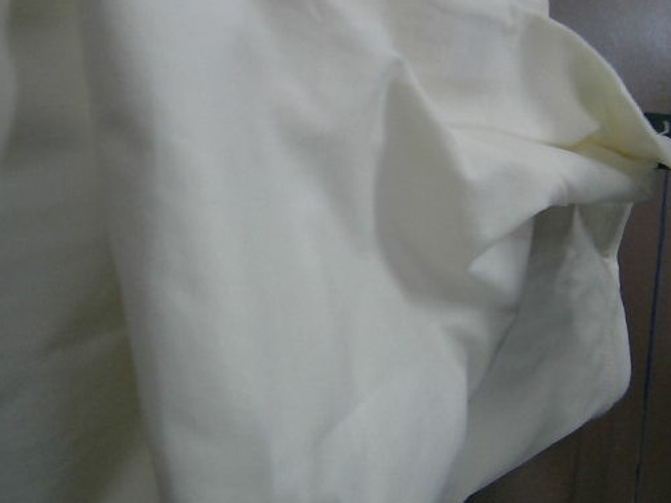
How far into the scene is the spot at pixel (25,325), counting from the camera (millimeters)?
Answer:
140 mm.
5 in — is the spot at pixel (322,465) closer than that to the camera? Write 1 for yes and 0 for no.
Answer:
0
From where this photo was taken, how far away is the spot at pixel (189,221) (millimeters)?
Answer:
134 mm.
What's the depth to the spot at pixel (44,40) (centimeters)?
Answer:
13.6 cm.
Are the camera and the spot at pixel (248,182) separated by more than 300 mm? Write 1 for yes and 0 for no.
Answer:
0
